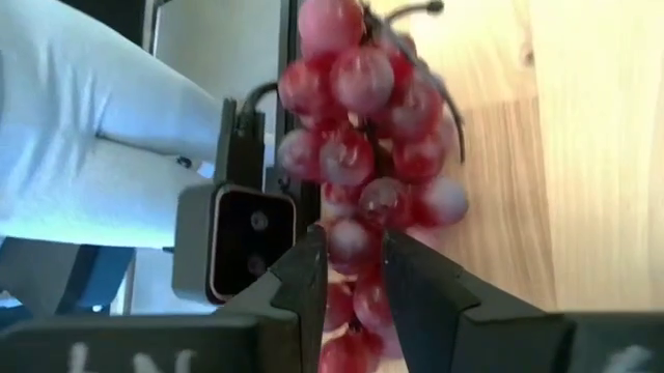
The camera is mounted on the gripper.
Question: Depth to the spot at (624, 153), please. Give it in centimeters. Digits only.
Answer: 10.2

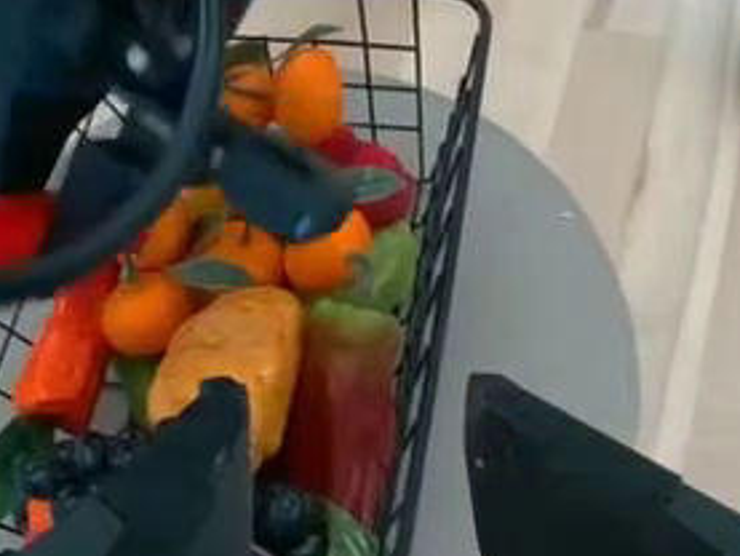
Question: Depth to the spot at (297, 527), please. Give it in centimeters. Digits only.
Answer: 29.5

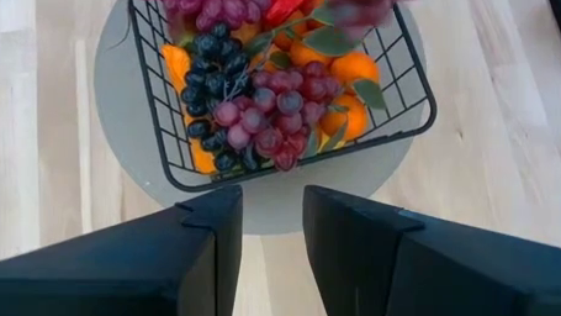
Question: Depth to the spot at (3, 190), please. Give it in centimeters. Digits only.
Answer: 41.6

